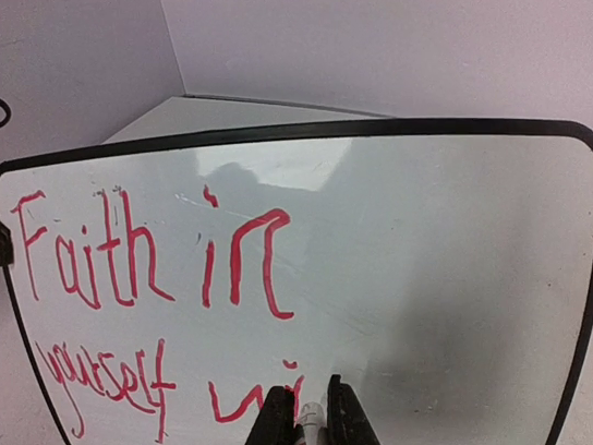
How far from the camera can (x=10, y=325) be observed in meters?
0.34

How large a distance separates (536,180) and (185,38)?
0.78 metres

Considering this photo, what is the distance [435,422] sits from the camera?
0.13 m

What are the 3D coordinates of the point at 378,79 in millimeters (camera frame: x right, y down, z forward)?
(129, -226, 554)

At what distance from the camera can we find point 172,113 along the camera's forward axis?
680mm

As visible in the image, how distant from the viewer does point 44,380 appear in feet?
0.60

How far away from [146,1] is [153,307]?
0.76 m

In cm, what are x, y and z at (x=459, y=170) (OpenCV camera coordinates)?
(5.2, -1.6, 11.1)

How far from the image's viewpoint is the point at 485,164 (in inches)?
4.29

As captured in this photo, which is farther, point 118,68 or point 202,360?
point 118,68

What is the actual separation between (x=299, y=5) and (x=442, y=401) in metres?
0.59

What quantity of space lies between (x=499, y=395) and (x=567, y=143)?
0.320 ft

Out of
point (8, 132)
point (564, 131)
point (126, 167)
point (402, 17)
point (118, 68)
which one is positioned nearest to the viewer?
point (564, 131)

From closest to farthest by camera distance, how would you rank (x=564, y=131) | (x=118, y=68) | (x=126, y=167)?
1. (x=564, y=131)
2. (x=126, y=167)
3. (x=118, y=68)

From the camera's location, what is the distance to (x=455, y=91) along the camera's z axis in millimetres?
497

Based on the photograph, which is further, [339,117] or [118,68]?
[118,68]

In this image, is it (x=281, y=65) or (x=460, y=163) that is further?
(x=281, y=65)

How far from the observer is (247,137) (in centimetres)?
12.4

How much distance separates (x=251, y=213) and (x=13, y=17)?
2.126 feet

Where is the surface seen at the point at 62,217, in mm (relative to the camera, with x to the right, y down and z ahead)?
(-108, -2, 151)

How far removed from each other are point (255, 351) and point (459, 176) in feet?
0.33

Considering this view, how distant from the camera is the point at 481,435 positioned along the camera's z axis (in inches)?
5.02

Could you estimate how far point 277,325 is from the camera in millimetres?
137
